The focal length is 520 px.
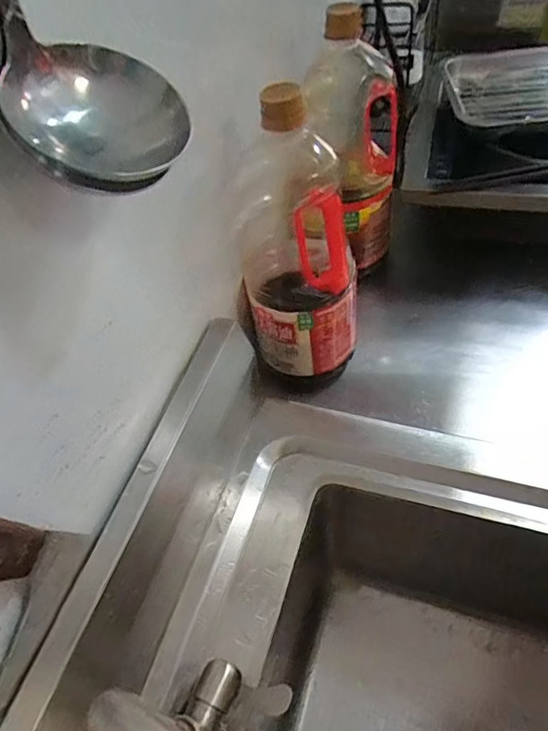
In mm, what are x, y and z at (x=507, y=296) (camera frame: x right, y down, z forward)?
(286, -85, 631)

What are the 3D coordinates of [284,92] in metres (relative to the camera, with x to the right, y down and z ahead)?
(0.008, -0.196, 0.377)

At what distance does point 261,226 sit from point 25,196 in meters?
0.289

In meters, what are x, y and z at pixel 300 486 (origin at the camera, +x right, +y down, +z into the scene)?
(0.025, 0.114, 0.485)

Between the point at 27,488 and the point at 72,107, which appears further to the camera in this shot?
the point at 27,488

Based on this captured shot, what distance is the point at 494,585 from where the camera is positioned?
0.610 m

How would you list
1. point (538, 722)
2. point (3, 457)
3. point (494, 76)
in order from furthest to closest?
point (494, 76), point (538, 722), point (3, 457)

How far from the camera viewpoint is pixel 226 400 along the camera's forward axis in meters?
0.495

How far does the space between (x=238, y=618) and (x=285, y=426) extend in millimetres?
177

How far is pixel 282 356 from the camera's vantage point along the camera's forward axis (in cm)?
54.8

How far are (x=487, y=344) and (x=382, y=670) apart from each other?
413 millimetres

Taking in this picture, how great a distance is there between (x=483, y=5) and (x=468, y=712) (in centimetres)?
122.1

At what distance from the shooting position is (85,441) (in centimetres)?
32.8

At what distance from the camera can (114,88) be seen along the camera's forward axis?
0.231 meters

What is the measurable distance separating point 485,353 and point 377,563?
290 mm

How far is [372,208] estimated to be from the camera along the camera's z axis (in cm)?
59.9

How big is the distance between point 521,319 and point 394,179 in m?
0.226

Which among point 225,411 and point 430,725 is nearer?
point 225,411

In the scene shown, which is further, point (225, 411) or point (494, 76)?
point (494, 76)

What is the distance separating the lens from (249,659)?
404 millimetres

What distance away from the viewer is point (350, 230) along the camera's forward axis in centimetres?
60.6

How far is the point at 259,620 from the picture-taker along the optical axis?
421 mm

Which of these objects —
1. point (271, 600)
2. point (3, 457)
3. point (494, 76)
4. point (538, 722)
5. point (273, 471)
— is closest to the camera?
point (3, 457)
